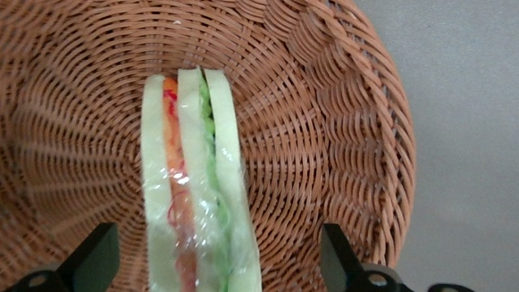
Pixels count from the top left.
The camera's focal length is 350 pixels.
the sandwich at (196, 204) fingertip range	2 centimetres
